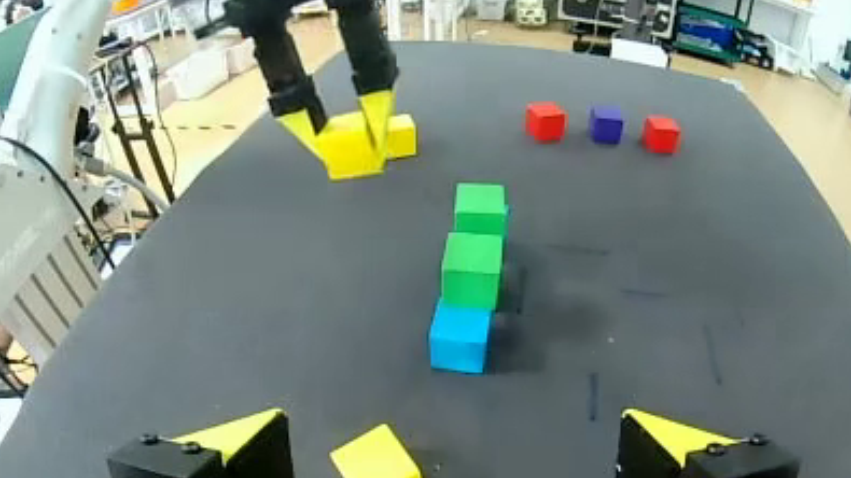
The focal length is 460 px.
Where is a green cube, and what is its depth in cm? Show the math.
Position in the image: (472, 257)
Edge pixels: (469, 306), (474, 235)
Apparent size = √((474 - 469)² + (306 - 235)²) = 71 px
True size ≈ 3.8 cm
Depth = focal length × true size / apparent size = 460 × 3.8 / 71 = 24.6 cm
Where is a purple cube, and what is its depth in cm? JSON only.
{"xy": [608, 123], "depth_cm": 44.3}
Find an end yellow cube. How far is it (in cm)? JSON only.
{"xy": [378, 468], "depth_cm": 18.1}
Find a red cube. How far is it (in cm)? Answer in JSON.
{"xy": [546, 121], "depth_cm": 43.9}
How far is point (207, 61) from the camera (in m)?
2.48
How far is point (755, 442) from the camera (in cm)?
7.2
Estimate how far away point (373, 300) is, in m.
0.29
